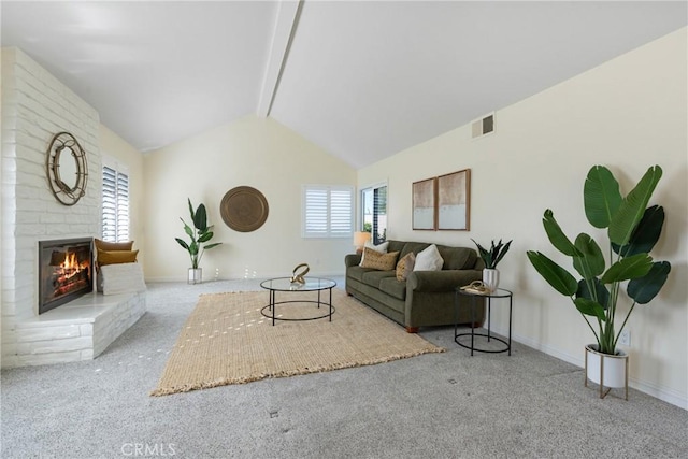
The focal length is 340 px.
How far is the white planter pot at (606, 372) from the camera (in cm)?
218.9
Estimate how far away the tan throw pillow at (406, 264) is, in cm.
399.7
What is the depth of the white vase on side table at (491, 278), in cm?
302.5
